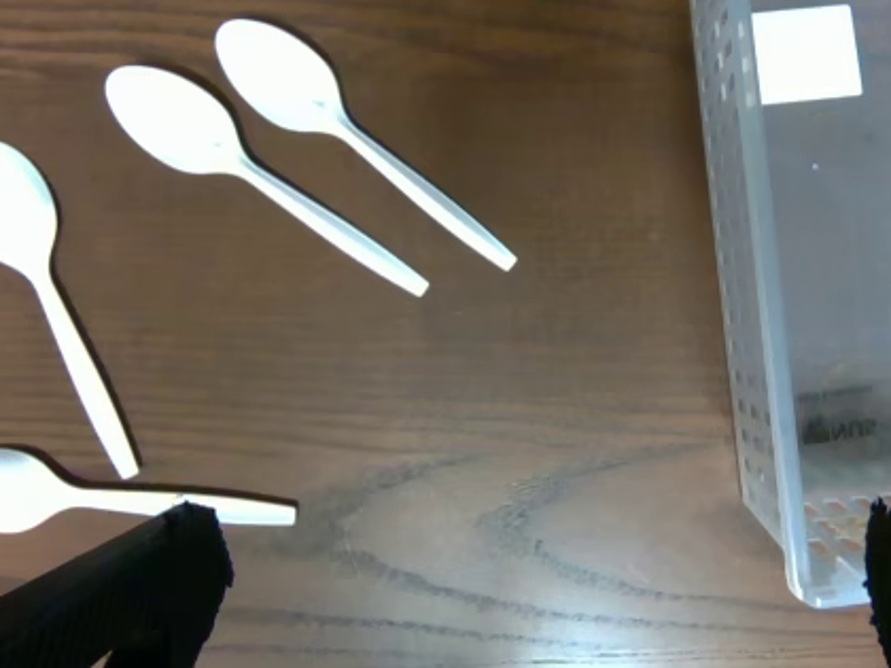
Prompt: The white plastic spoon at <172, 115> closer than 0.2 m to the fingertips?
Response: No.

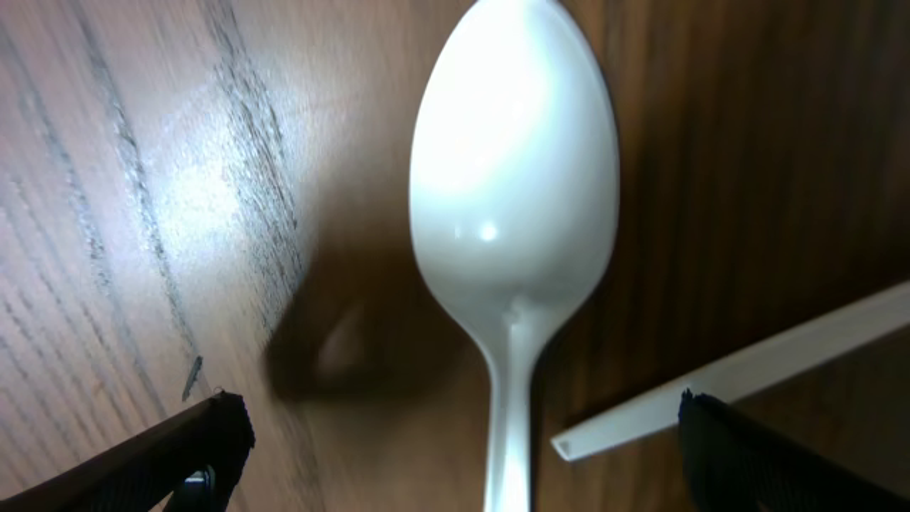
Prompt: The white spoon at <514, 154> closer than 0.041 m to the fingertips?
Response: No.

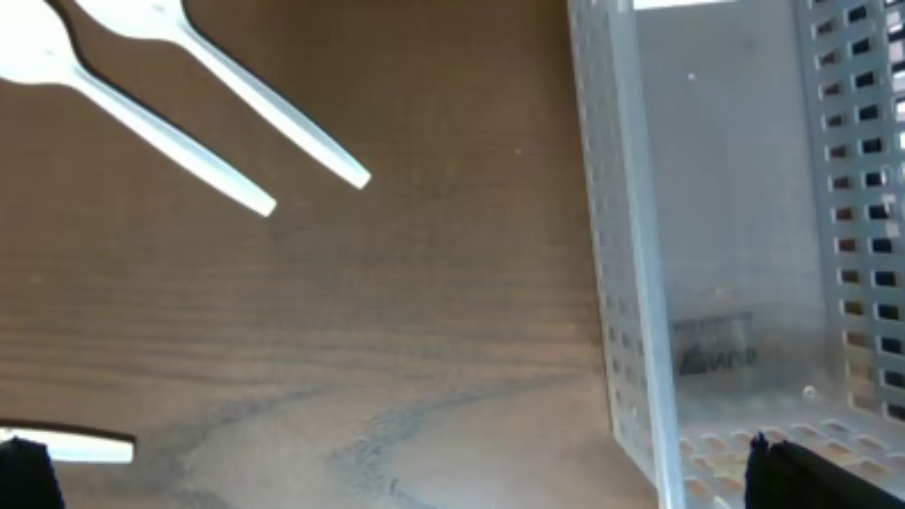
Prompt: The white basket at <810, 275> closer than 0.56 m to the fingertips?
Response: Yes.

